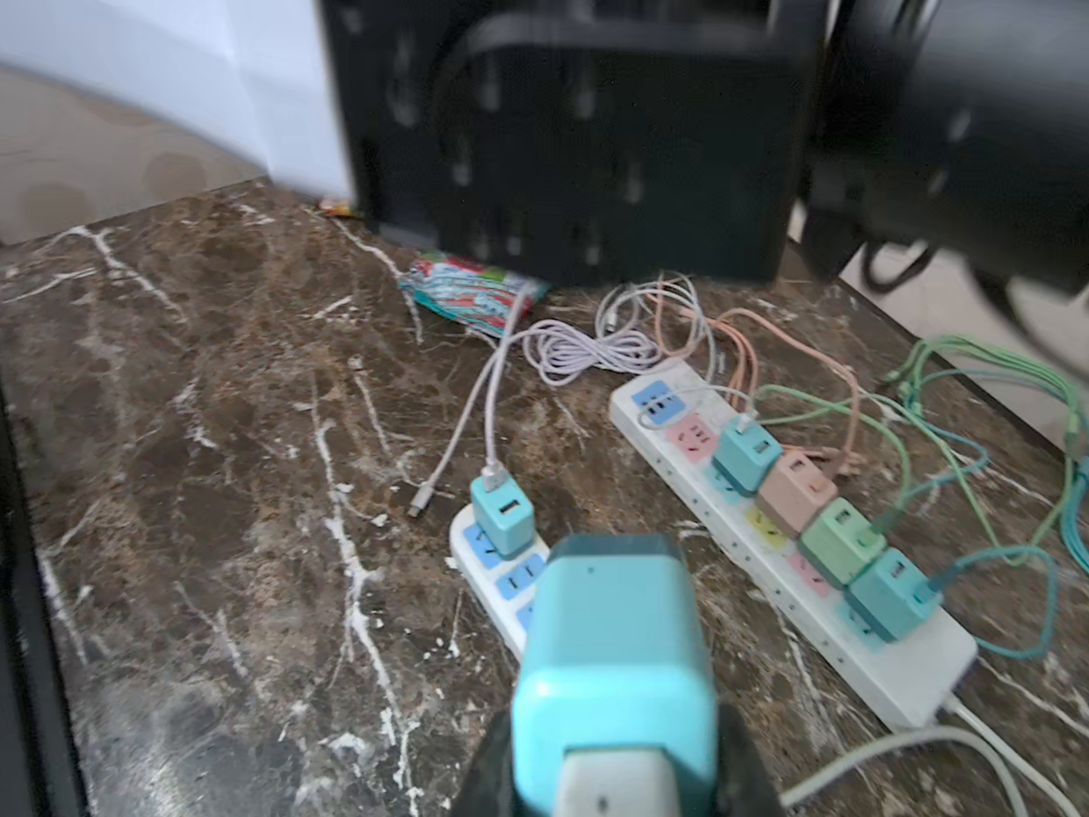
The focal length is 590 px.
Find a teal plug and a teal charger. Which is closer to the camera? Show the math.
Teal plug: pixel (890, 594), depth ≈ 35.9 cm
Teal charger: pixel (615, 670), depth ≈ 7.3 cm
Comparison: 7.3 < 35.9
Closer to the camera: teal charger
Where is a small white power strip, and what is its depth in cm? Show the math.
Pixel: (504, 579)
Endpoints: (474, 592), (547, 546)
Size in the image = √((547 - 474)² + (592 - 546)²) = 86 px
True size ≈ 5.3 cm
Depth = focal length × true size / size in the image = 590 × 5.3 / 86 = 36.4 cm
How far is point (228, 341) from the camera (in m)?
0.511
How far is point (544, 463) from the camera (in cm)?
47.2
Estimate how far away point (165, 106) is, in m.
0.101
